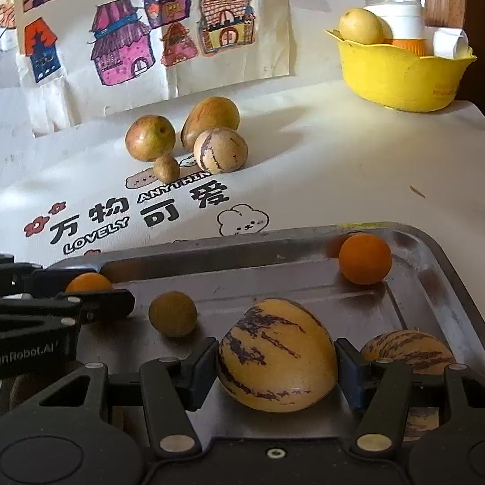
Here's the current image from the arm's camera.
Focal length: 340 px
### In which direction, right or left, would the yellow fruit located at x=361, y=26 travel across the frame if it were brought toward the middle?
left

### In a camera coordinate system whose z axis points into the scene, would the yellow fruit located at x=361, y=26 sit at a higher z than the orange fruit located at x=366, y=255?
yes

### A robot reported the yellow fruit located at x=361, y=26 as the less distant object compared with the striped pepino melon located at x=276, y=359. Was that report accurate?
no

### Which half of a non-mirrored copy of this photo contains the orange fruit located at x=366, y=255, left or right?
right

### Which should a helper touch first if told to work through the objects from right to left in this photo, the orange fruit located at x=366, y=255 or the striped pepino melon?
the orange fruit

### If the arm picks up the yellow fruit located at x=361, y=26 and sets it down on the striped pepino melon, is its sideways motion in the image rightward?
no

